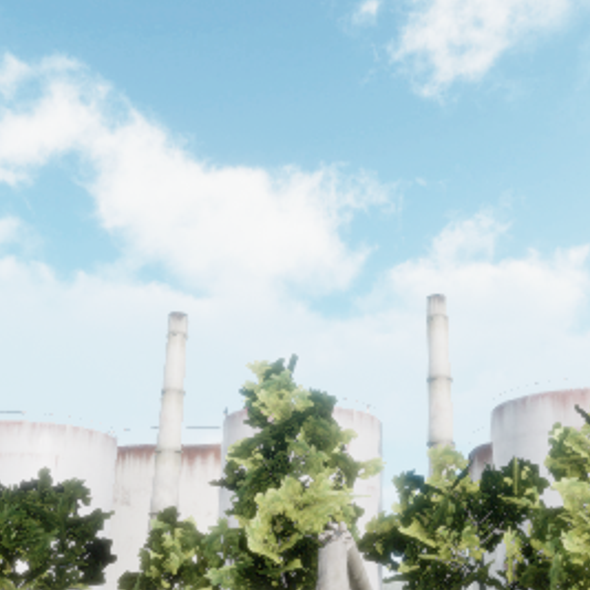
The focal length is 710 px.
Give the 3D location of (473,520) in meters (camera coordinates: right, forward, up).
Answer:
(6.50, 24.16, -8.31)

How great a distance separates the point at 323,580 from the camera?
876 centimetres

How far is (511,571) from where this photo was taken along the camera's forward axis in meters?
21.6

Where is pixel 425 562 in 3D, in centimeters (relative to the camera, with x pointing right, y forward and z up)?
(440, 2234, -911)

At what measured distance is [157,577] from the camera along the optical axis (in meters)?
30.3

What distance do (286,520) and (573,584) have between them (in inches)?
329

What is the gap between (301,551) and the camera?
65.6 feet

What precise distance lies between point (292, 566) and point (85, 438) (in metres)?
46.0

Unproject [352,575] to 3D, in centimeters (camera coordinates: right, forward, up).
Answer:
(84, 960, -409)

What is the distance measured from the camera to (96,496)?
6098cm

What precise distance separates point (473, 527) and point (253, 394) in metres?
9.31

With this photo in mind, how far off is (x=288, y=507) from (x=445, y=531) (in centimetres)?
591

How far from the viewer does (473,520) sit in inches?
951

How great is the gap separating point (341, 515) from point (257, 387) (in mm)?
5061

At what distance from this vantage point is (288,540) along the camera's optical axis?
2032 cm

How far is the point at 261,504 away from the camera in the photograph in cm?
1968

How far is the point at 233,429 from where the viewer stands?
179ft
